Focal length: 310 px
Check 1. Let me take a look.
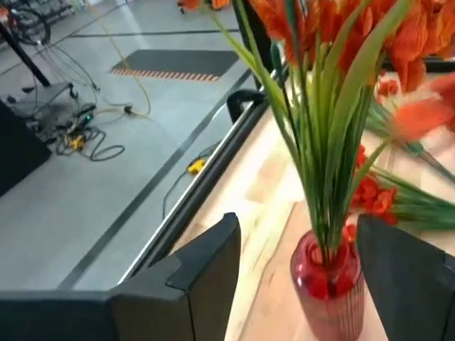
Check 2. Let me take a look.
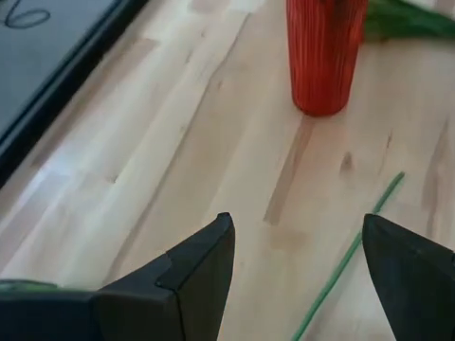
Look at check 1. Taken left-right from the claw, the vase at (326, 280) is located 2.5 cm to the right.
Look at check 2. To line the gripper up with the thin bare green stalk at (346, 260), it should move 4.2 cm to the right and 7.6 cm down.
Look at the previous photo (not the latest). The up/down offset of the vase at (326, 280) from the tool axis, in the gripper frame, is 7.9 cm down.
